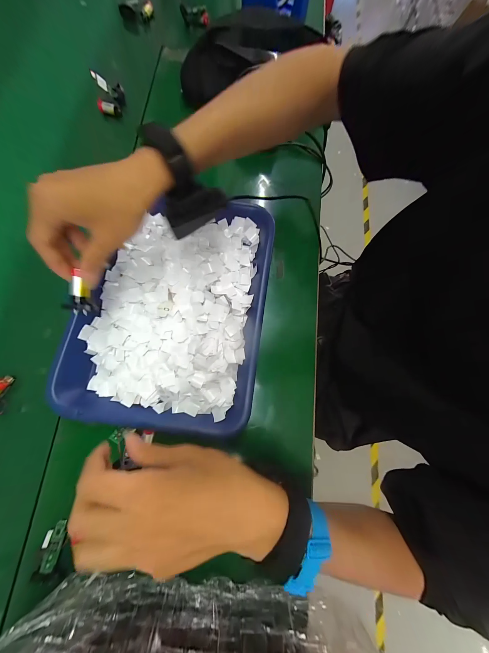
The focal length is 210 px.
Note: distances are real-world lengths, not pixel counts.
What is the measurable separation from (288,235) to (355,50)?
9.96 inches

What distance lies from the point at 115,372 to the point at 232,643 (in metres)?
0.29

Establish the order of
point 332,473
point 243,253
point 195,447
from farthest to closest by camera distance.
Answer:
point 332,473 → point 243,253 → point 195,447

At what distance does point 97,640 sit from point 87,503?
0.491 ft

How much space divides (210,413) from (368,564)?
210mm

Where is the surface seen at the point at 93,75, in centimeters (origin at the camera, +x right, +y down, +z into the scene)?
(-25.7, -42.7, 36.4)

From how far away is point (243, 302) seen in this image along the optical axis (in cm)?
30.8

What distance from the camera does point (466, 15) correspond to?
130.0 cm

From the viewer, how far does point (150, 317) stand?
0.992ft

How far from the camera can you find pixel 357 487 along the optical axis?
0.47m

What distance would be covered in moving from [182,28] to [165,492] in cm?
82.3

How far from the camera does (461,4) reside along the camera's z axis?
1393 mm

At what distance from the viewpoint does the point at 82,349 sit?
28.6cm

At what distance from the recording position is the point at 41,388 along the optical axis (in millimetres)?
298

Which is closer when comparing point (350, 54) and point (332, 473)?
point (350, 54)

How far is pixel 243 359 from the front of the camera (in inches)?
11.31

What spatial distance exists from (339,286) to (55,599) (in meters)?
0.53

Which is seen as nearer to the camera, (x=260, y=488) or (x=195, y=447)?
(x=260, y=488)

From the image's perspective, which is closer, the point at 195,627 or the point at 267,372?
the point at 195,627

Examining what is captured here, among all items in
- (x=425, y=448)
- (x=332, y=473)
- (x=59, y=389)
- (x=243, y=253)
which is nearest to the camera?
(x=425, y=448)

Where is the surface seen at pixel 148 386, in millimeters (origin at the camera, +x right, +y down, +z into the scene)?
(-126, 79, 282)

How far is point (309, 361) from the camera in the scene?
1.879 feet

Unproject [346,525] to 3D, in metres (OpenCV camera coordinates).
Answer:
(0.103, 0.201, 0.216)
